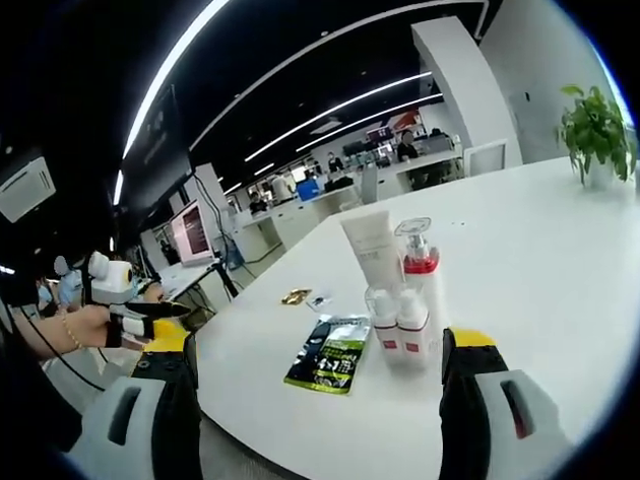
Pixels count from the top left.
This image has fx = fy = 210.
* **farther one between the tall white squeeze tube near (370, 250) and the red collar near (421, 267):** the tall white squeeze tube
* **camera range to the spot at (151, 247):** 452 centimetres
* **the spot at (203, 384) to the tall white squeeze tube near (370, 250) straight line:** 41 centimetres
* **the spot at (365, 158) → the red collar near (421, 267) length:** 548 centimetres
* **the spot at (378, 358) camera range:** 26 centimetres
